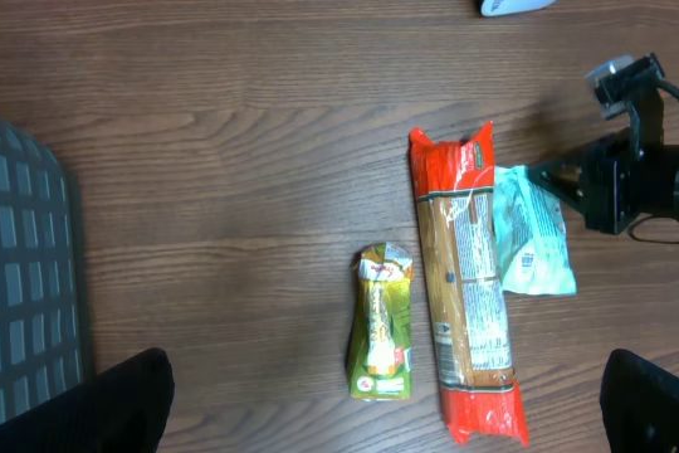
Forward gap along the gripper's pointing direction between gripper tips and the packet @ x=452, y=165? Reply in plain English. I'd say 28.8 cm.
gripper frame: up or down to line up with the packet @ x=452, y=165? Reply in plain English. Go down.
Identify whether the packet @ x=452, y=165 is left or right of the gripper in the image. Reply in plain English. That's right.
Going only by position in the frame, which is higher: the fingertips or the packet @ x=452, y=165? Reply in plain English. The packet @ x=452, y=165 is higher in the frame.
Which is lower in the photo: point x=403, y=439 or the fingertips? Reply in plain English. Point x=403, y=439 is lower in the photo.
